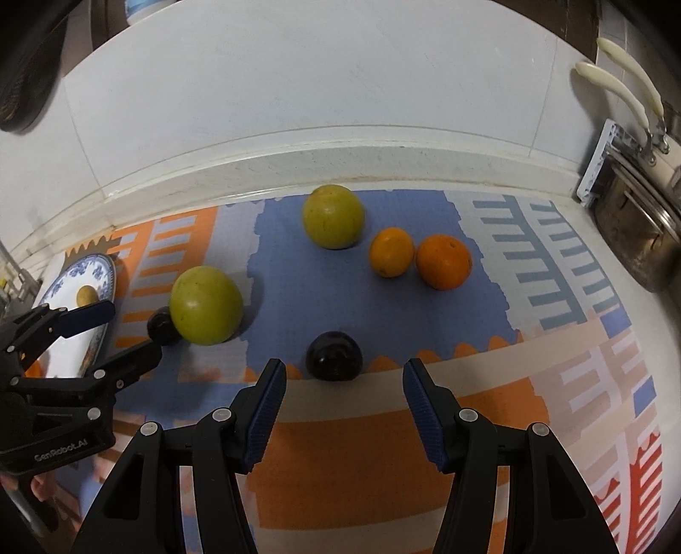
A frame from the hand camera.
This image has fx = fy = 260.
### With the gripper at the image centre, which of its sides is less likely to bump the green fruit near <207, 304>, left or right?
Right.

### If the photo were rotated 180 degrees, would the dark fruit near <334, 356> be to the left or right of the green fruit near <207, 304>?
Left.

